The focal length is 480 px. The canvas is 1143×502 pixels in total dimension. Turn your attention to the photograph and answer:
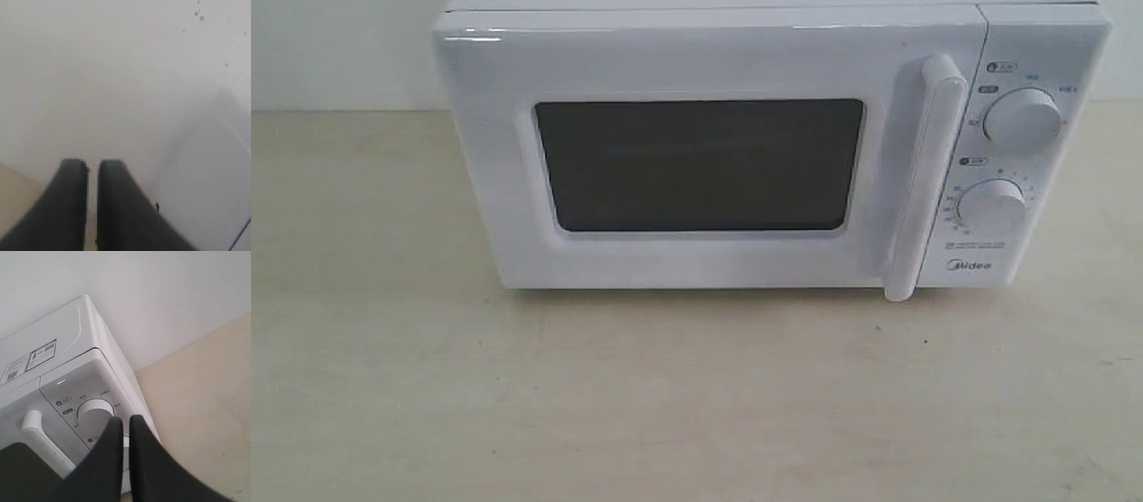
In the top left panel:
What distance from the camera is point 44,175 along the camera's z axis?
2.308ft

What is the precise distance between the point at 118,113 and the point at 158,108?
0.054 meters

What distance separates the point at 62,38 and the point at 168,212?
261 millimetres

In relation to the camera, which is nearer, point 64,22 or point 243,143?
point 243,143

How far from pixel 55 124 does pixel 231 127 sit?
0.254m

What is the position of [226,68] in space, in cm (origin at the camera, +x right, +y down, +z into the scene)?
(13.4, -7.6, 64.8)

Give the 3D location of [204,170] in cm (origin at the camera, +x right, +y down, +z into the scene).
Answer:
(8.4, 4.7, 52.9)

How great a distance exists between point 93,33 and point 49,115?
130mm

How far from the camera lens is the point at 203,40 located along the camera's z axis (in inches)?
25.09

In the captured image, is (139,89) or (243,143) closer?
(243,143)

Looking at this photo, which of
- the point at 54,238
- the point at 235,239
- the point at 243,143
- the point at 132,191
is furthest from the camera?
the point at 243,143

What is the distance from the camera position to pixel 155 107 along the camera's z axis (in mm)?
664

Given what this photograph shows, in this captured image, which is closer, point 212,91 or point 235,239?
point 235,239

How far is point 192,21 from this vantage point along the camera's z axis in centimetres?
63.1

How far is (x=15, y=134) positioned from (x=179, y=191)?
0.829ft

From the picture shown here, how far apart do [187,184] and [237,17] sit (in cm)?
23.0

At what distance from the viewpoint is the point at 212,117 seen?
625mm

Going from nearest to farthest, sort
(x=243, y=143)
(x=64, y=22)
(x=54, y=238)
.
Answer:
1. (x=54, y=238)
2. (x=243, y=143)
3. (x=64, y=22)

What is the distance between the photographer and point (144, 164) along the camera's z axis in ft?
2.256

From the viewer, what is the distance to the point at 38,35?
640 mm

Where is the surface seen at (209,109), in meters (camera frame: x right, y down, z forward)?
(0.112, -0.022, 0.662)

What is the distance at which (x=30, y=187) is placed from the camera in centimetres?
69.9

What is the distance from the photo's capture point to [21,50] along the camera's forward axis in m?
0.647
